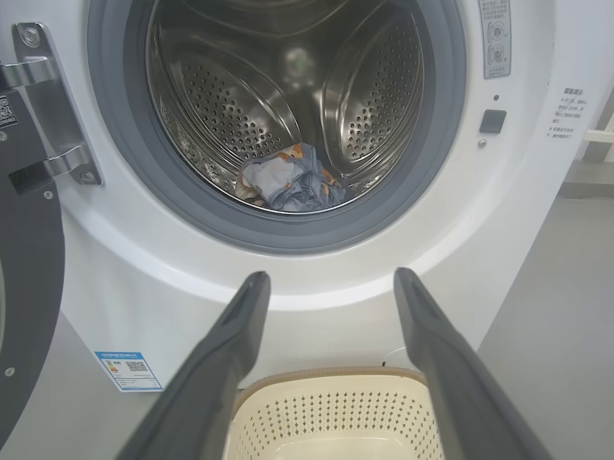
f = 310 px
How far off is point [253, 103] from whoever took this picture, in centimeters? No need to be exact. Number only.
55
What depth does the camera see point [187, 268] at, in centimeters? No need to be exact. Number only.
38
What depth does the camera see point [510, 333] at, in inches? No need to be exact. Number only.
23
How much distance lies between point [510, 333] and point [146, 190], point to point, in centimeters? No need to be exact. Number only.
68
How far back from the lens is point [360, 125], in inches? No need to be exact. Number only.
23
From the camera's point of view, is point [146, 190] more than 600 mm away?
no
